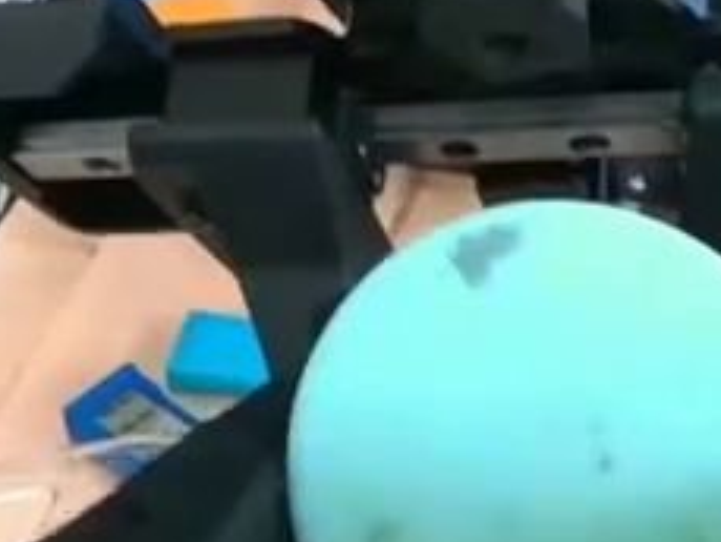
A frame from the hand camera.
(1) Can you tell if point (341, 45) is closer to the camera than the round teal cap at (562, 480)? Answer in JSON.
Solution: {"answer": false}
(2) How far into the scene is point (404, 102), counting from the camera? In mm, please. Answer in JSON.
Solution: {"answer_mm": 159}
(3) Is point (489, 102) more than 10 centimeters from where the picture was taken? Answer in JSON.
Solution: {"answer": true}
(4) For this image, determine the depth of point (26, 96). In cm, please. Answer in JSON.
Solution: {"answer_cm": 14.8}
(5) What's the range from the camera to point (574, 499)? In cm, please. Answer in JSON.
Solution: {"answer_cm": 7.8}
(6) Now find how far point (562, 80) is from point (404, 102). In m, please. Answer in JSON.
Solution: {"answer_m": 0.025}
